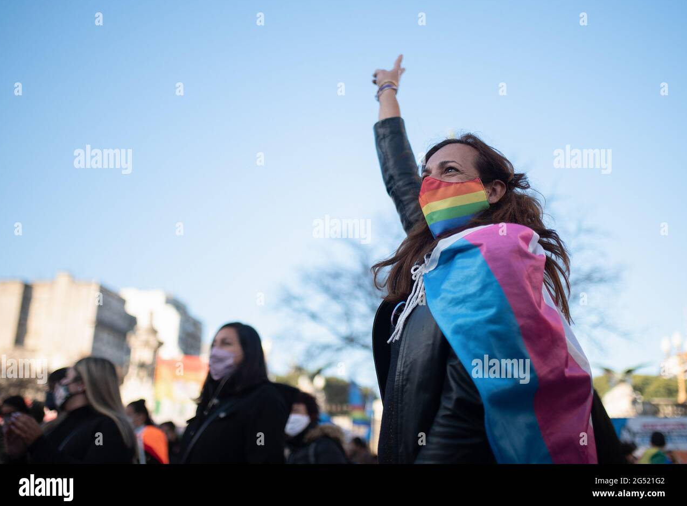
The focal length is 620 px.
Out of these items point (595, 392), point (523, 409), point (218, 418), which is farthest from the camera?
point (218, 418)

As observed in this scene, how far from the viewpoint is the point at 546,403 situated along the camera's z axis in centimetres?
137

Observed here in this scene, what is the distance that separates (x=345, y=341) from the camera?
21.9 meters

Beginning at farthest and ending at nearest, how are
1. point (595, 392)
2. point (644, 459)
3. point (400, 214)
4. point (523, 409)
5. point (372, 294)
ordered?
point (372, 294) → point (644, 459) → point (400, 214) → point (595, 392) → point (523, 409)

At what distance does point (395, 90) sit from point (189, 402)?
19.1 m

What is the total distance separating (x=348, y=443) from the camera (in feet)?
49.0

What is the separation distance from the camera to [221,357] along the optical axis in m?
3.71

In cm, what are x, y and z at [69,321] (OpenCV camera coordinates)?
(-3397, 850, 7615)

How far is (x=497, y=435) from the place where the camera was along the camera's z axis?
136 cm

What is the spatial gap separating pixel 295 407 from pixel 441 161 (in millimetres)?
4006

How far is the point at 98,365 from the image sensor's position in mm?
4065

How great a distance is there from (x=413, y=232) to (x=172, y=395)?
1821 centimetres

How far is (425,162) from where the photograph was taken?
2.06 meters

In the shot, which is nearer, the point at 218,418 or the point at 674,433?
the point at 218,418

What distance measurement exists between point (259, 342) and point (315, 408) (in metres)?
1.92

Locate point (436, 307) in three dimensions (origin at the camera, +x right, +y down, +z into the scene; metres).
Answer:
(0.23, 0.13, 1.53)

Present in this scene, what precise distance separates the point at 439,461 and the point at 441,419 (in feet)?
0.31

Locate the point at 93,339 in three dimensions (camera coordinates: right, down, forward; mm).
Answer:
(-31935, 11104, 78522)

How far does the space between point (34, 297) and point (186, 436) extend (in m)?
82.3

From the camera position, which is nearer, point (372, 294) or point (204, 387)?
point (204, 387)

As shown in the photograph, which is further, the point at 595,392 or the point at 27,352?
the point at 27,352

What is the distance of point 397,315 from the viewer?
185 cm

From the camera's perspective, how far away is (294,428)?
543 cm
